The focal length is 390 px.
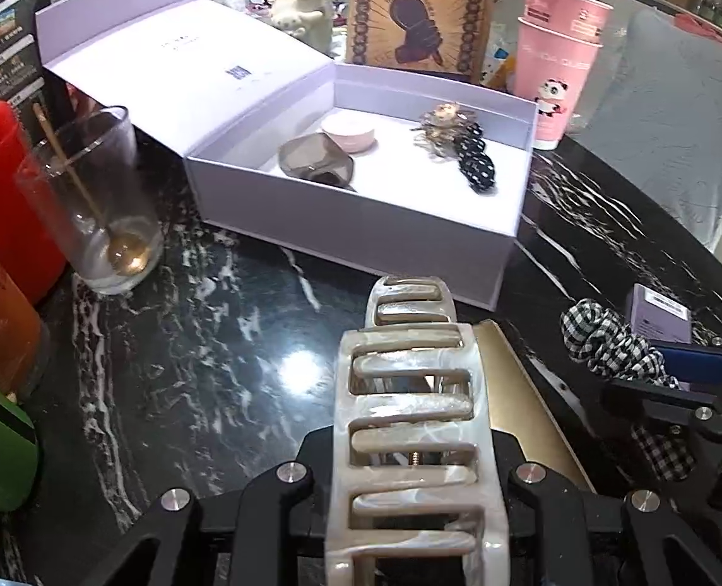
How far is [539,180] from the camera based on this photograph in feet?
1.051

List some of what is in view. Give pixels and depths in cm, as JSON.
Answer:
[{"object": "black dotted clip", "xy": [474, 159], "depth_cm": 29.6}, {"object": "spoon", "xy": [93, 200], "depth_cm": 18.2}, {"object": "open lilac box", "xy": [345, 232], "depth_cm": 22.9}]

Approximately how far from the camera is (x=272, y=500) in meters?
0.070

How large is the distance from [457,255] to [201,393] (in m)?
0.160

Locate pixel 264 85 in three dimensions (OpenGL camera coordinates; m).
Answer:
(-0.090, 0.182, -0.301)

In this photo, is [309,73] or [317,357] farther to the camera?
[309,73]

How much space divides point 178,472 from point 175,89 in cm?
27.9

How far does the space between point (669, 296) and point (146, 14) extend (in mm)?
575

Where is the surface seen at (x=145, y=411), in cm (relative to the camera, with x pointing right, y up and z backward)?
(-12.2, -6.4, -18.5)

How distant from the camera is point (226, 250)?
0.263 meters

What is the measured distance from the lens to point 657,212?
302 mm

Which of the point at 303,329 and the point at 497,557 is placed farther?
the point at 303,329

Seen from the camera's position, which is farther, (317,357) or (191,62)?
(191,62)

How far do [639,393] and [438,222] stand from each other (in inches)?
5.02

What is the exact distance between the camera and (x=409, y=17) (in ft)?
1.068

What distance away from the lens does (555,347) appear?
0.207 meters

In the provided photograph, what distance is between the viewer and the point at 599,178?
33.1 centimetres

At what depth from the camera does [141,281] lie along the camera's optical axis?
0.245 meters
